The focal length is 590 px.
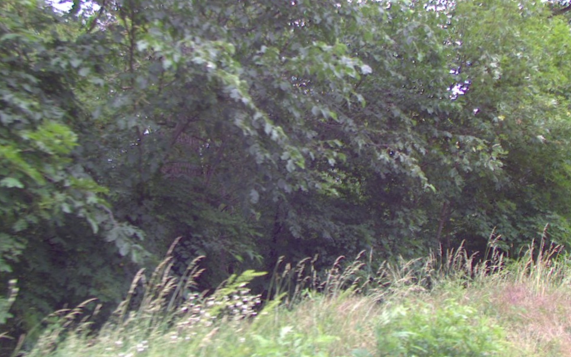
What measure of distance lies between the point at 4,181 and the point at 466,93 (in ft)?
27.9

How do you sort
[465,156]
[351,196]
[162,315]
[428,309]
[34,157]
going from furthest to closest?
[351,196], [465,156], [162,315], [428,309], [34,157]

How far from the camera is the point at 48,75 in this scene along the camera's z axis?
5.81m

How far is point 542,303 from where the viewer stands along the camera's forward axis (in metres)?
7.33

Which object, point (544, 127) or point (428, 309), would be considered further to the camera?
point (544, 127)

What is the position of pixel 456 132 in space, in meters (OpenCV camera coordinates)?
(3.11, -0.80, 11.23)

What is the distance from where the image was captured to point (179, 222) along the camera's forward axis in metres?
8.36

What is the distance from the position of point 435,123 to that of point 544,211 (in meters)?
3.87

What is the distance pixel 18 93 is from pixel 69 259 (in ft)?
7.89

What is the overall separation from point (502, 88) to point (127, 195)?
6788 millimetres

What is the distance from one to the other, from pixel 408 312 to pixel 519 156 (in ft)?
28.1

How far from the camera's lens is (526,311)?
7437mm

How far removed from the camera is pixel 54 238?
20.3 ft

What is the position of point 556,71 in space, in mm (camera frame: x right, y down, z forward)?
(5058, -1905, 11738)

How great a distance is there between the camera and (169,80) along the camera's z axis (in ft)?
20.2

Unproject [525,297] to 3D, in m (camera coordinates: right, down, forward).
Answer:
(2.97, 1.44, 7.54)

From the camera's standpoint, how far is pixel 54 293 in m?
5.91

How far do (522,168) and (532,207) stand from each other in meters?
1.19

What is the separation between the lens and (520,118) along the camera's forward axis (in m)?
10.8

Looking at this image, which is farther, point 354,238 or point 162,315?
point 354,238

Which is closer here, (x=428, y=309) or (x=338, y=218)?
(x=428, y=309)

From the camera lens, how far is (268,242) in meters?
10.9

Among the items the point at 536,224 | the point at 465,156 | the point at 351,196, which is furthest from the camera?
the point at 351,196
